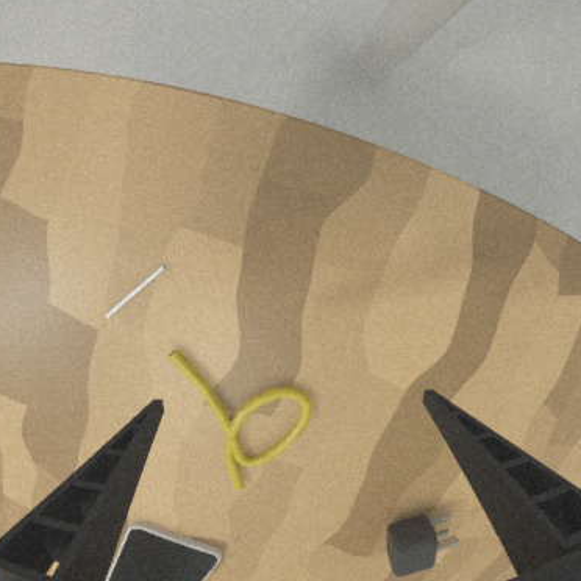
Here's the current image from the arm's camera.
how far do the fingers have to go forward to get to the phone
[inches] A rough figure will do. Answer in JSON.
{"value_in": 2}
lateral offset of the phone from the gripper fingers? [inches] A rough figure will do. Answer in JSON. Count right as positive.
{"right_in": -4}
how much the gripper must go left-right, up-down and front-back for touching the plug @ 417,542? [inches] A rough figure will do. Answer in JSON. Positive means right and down and forward.
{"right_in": 4, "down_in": 6, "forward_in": 1}
Which way should the end effector shift to line up with the spot at 459,522, left or right? Answer in JSON.
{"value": "right"}
How far apart sideways are the gripper tips and the driver bit, and in what direction? [inches] A rough figure will do. Answer in JSON. Positive means right.
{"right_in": -3}
quick check: the spot at 335,449 left or right of the tool tip
Answer in JSON.
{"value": "right"}
